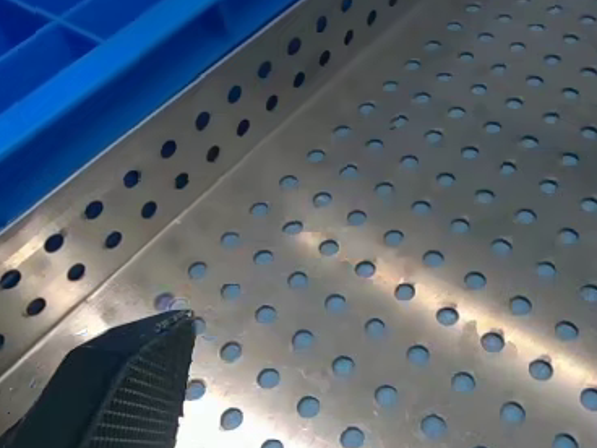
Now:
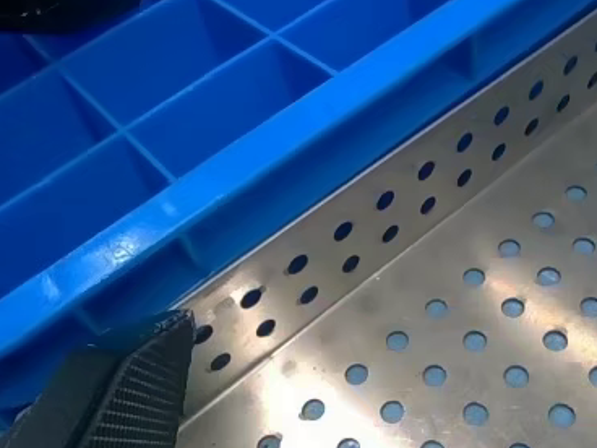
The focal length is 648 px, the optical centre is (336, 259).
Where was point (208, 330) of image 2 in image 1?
[16, 275]
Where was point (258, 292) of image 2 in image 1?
[60, 237]
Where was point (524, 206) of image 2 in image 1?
[301, 148]
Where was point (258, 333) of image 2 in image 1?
[69, 277]
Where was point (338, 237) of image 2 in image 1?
[128, 184]
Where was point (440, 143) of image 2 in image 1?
[210, 95]
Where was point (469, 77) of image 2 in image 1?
[226, 37]
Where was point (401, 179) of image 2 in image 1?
[180, 129]
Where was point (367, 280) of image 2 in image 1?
[169, 224]
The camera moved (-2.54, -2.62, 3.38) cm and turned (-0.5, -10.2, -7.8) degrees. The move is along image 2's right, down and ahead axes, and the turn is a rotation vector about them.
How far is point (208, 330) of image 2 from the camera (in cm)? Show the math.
Same point in image 1: (16, 275)
Lens distortion: small
Without the rotation = (16, 275) rotated by (0.5, 10.2, 7.8) degrees = (150, 235)
Disparity in y = 235 - 330 = -95 px
Pixels from centre = 235 - 259 = -24 px
Depth = (focal length * move down - pixels from centre * move ahead) / disparity = (648 * (-2.62) - (-24) * 3.38) / (-95) = (-1697.76 - (-81.12)) / (-95) = -1616.64 / (-95) = 17.0 cm
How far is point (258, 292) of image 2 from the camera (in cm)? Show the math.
Same point in image 1: (60, 237)
Lens distortion: small
Without the rotation = (60, 237) rotated by (0.5, 10.2, 7.8) degrees = (193, 205)
Disparity in y = 205 - 292 = -87 px
Pixels from centre = 205 - 259 = -54 px
Depth = (focal length * move down - pixels from centre * move ahead) / disparity = (648 * (-2.62) - (-54) * 3.38) / (-87) = (-1697.76 - (-182.52)) / (-87) = -1515.24 / (-87) = 17.4 cm
